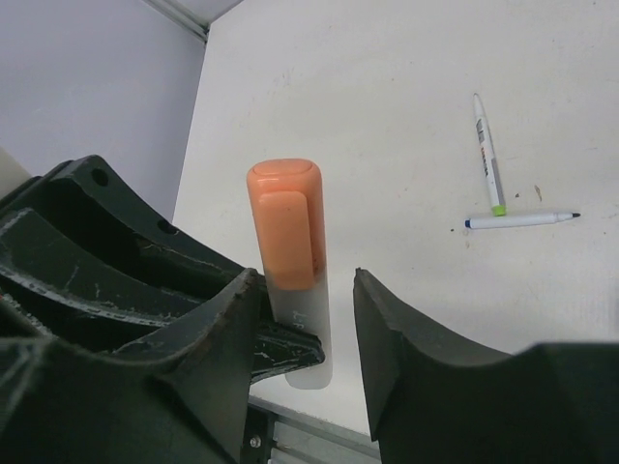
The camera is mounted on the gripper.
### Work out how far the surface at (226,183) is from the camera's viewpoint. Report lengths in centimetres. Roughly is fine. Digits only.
63

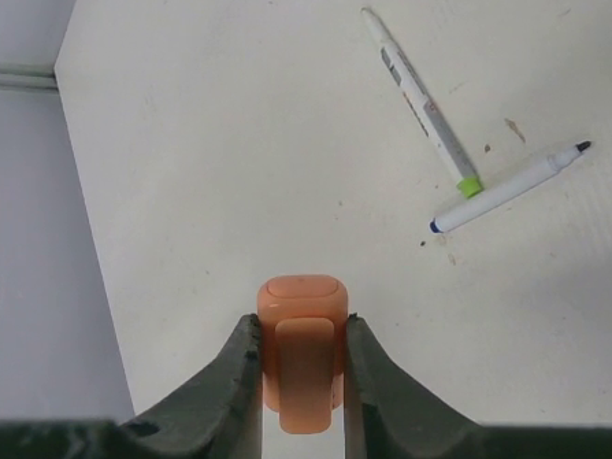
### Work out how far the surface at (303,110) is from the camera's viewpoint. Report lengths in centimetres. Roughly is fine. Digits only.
37

